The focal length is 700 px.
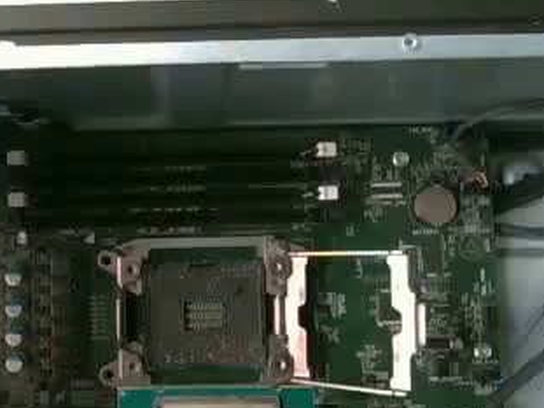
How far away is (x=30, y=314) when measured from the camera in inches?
12.86

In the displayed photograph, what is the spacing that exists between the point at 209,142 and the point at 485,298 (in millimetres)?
155

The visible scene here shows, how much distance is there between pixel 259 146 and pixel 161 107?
0.203 feet

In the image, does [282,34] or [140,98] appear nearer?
[282,34]

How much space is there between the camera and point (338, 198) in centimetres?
34.9

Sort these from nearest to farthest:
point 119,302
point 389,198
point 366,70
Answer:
1. point 366,70
2. point 119,302
3. point 389,198

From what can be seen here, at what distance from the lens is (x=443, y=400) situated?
1.145 feet

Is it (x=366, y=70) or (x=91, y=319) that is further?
(x=91, y=319)

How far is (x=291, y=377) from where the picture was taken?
0.331 m

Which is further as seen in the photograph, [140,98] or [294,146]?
[294,146]

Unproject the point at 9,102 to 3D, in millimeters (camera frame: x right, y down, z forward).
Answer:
(-114, -44, 290)

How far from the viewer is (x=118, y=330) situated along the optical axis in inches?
12.80

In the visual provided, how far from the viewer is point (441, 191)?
1.151 feet

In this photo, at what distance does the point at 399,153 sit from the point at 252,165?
0.073 metres

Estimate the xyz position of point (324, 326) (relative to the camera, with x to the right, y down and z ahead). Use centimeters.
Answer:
(2.5, 5.9, 34.4)

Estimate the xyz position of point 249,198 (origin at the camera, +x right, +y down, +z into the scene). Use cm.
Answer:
(-1.2, -0.3, 34.3)

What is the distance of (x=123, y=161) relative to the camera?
1.110 feet

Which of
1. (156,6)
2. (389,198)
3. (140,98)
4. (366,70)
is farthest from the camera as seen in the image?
(389,198)

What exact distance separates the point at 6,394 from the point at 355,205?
0.638 feet

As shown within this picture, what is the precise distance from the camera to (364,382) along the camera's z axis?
0.345 metres

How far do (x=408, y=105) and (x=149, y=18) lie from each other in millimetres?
156

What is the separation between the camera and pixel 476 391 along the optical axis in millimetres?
351

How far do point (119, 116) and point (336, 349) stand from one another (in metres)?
0.154
